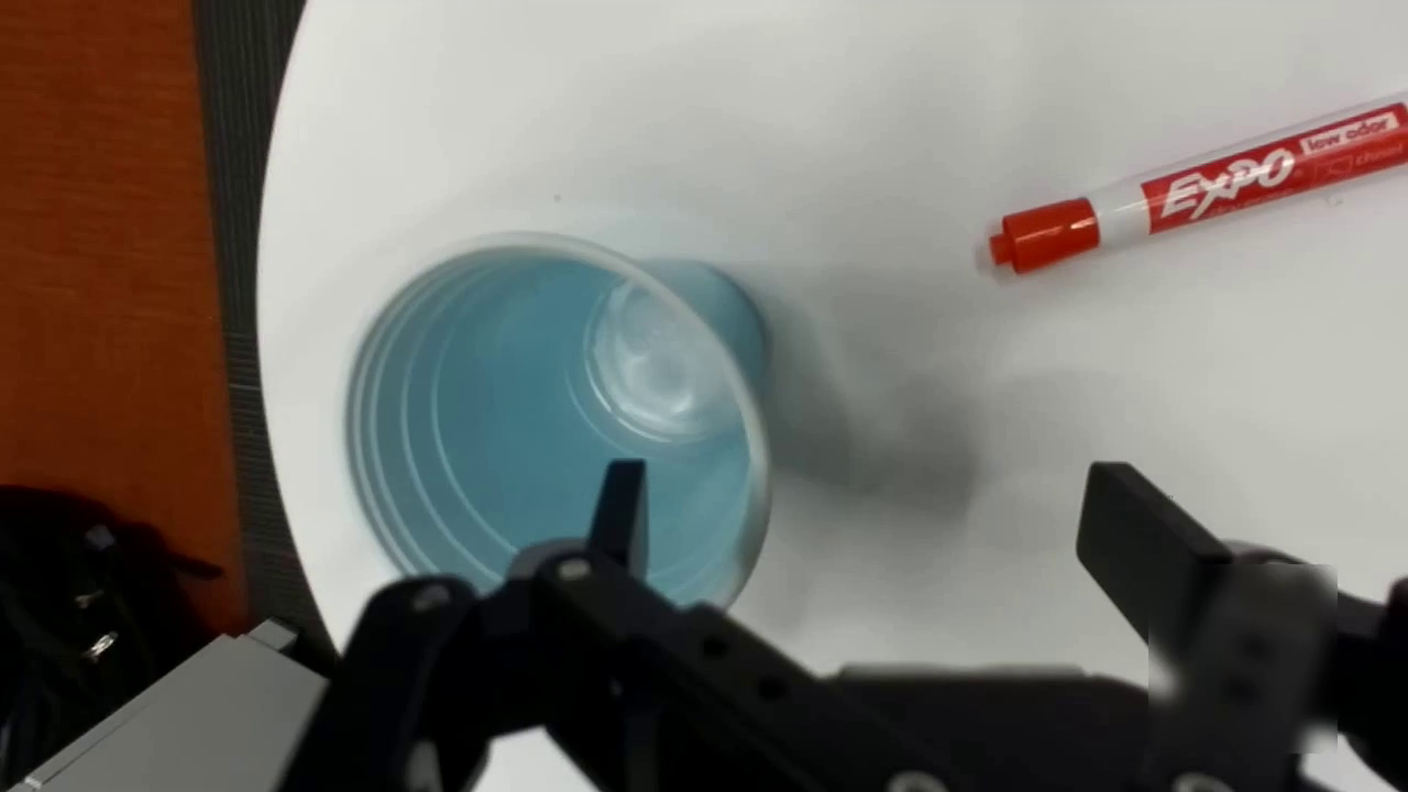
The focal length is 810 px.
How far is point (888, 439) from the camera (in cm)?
27.0
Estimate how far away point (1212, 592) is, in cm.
11.5
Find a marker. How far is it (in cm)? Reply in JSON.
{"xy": [1221, 190], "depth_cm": 21.8}
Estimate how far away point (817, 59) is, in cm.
24.1
